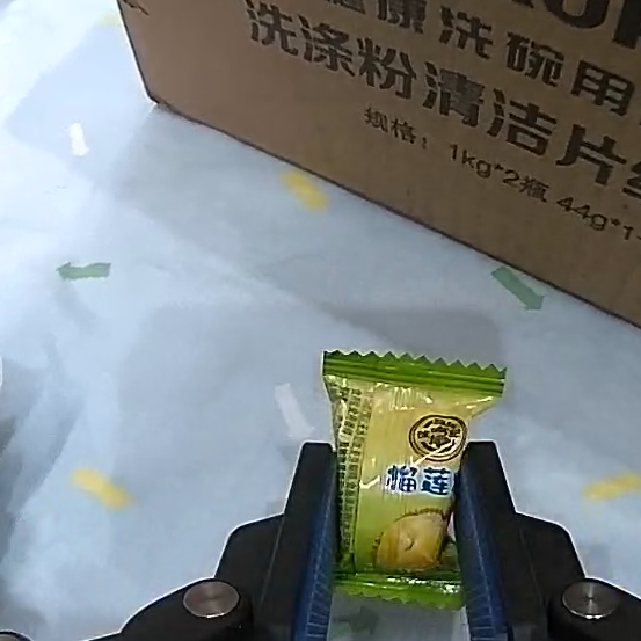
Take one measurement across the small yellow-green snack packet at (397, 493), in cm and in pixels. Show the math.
Physical size ≈ 4.1 cm
Opposite edges: (385, 596), (415, 357)
Apparent size = √((415 - 385)² + (596 - 357)²) = 241 px
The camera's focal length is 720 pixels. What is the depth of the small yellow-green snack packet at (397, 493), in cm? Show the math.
Depth = focal length · physical size / apparent size = 720 · 4.1 / 241 = 12.2 cm
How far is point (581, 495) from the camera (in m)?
0.149
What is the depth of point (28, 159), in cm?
20.1
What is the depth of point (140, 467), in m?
0.152
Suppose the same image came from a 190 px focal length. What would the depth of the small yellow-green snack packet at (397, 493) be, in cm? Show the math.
Depth = focal length · physical size / apparent size = 190 · 4.1 / 241 = 3.2 cm
